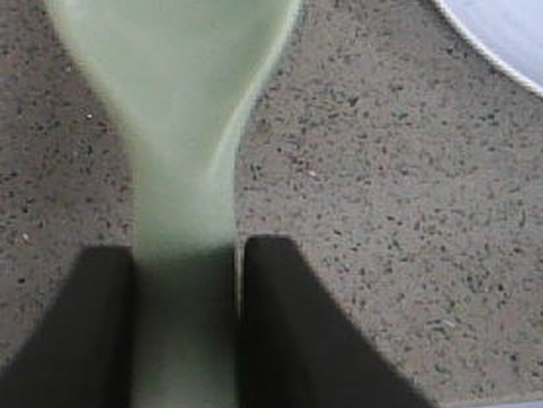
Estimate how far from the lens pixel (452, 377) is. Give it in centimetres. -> 38.0 cm from the camera.
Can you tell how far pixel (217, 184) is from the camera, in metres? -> About 0.118 m from the camera.
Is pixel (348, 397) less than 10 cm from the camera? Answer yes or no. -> Yes
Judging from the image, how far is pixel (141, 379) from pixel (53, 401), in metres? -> They're about 0.030 m apart.
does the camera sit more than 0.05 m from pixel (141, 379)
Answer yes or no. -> Yes
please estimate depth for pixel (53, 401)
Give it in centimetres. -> It's roughly 8.3 cm from the lens.
